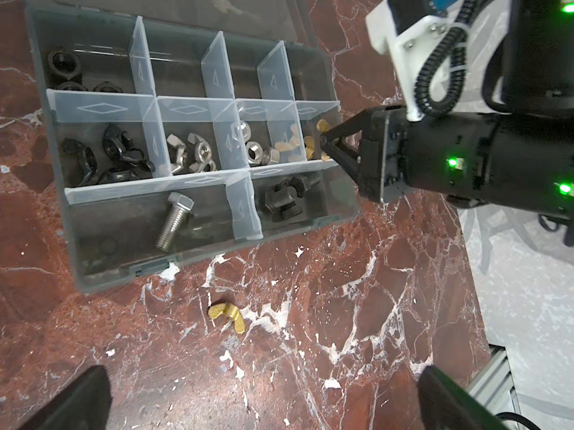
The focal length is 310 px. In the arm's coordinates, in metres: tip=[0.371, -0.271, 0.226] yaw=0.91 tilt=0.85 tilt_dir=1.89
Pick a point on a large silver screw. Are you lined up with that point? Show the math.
Large silver screw: at (183, 203)
Where the gripper would land if lowered vertically: (133, 318)
Error right in the picture: about 0.030 m
Error up in the picture: about 0.094 m
Picture right, in the arm's axes = (cos(yaw), sin(yaw)) = (cos(0.91), sin(0.91)) = (0.614, 0.790)
Picture up, in the arm's axes = (-sin(yaw), cos(yaw)) = (-0.790, 0.614)
Move = error right * picture right + error up * picture up = 0.030 * (0.614, 0.790) + 0.094 * (-0.790, 0.614) = (-0.056, 0.081) m
Goal = tip + move = (0.371, -0.271) + (-0.056, 0.081) = (0.315, -0.190) m
Distance to move = sqrt((-0.056)^2 + 0.081^2) = 0.098 m
Lined up (within 0.02 m)? 0.098 >= 0.02, so no
